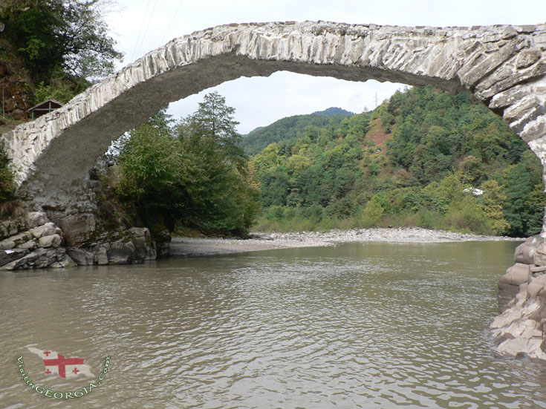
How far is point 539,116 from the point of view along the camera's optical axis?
4816 millimetres

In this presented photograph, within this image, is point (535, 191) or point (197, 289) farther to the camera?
point (535, 191)

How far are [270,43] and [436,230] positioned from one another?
31106 millimetres

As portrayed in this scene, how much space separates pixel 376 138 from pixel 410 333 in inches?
2770

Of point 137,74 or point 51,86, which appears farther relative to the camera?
point 51,86

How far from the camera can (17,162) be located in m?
10.2

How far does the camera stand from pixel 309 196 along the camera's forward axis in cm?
5472

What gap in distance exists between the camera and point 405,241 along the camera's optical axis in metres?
25.2

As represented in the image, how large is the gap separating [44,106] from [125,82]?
16.4ft

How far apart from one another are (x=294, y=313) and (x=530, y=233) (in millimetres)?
37349

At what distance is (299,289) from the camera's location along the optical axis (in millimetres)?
7285

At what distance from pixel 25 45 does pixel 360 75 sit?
13.6 metres

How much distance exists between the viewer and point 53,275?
8.65 metres

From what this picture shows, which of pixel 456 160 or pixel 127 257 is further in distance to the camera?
pixel 456 160

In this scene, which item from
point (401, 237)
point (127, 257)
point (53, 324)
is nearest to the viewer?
point (53, 324)

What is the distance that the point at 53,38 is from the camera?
51.2ft

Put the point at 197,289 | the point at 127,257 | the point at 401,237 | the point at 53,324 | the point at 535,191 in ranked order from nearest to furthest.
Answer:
the point at 53,324, the point at 197,289, the point at 127,257, the point at 401,237, the point at 535,191

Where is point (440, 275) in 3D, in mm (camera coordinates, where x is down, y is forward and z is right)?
(1583, 9094, 3728)

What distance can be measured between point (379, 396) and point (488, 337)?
2007 millimetres

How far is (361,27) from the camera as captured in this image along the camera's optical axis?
598 centimetres

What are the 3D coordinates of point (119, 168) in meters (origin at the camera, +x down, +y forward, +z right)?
(-1.18, 13.57, -5.10)

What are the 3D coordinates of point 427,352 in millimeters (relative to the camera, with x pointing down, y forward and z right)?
(1418, 3928, 1482)

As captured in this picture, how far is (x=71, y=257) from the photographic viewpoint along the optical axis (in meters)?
10.6
